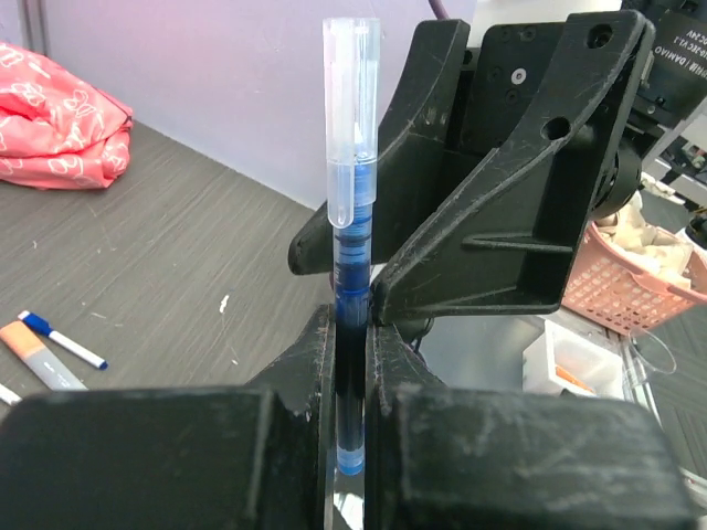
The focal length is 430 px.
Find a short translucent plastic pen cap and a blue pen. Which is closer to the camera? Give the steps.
Short translucent plastic pen cap: pixel (351, 39), depth ≈ 8.6 cm
Blue pen: pixel (33, 320), depth ≈ 47.0 cm
Comparison: 8.6 < 47.0
Closer to the camera: short translucent plastic pen cap
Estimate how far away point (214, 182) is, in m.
0.754
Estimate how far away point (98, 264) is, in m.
0.561
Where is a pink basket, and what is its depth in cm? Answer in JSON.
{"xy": [610, 292], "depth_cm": 81.7}
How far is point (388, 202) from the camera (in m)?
0.170
